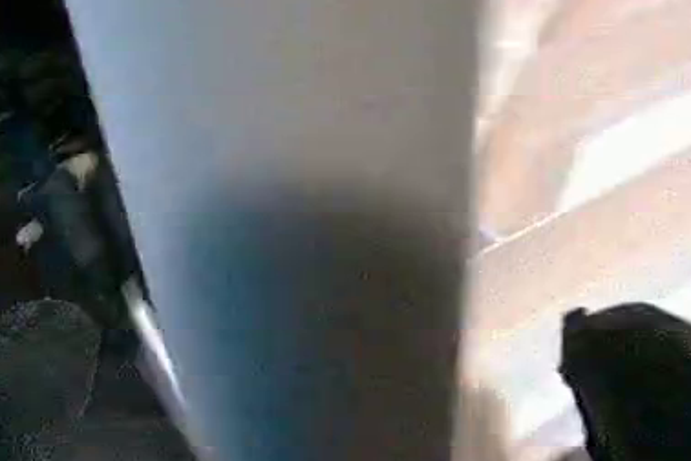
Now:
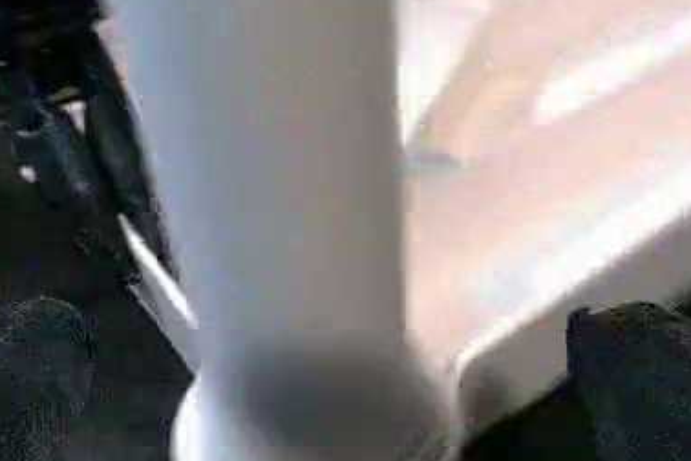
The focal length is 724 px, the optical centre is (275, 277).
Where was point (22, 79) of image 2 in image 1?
[26, 130]
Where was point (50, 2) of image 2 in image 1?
[61, 55]
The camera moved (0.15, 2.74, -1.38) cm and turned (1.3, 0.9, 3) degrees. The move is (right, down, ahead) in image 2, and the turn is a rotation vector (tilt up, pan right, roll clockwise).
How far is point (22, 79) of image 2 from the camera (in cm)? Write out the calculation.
Same point in image 1: (26, 130)
Lens distortion: small
With the camera's turn undone = (26, 130) rotated by (-1.3, -0.9, -3) degrees = (7, 160)
Parallax in y = 160 − 79 = 81 px
Pixels from centre = 160 − 277 = -117 px
Depth = (focal length × move down − pixels from centre × move ahead) / parallax = (724 × 2.74 − (-117) × (-1.38)) / 81 = (1983.76 − 161.46) / 81 = 1822.3 / 81 = 22.5 cm
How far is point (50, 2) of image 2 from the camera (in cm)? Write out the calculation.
Same point in image 1: (61, 55)
Lens distortion: small
With the camera's turn undone = (61, 55) rotated by (-1.3, -0.9, -3) degrees = (39, 84)
Parallax in y = 84 − 2 = 82 px
Pixels from centre = 84 − 277 = -193 px
Depth = (focal length × move down − pixels from centre × move ahead) / parallax = (724 × 2.74 − (-193) × (-1.38)) / 82 = (1983.76 − 266.34) / 82 = 1717.42 / 82 = 20.9 cm
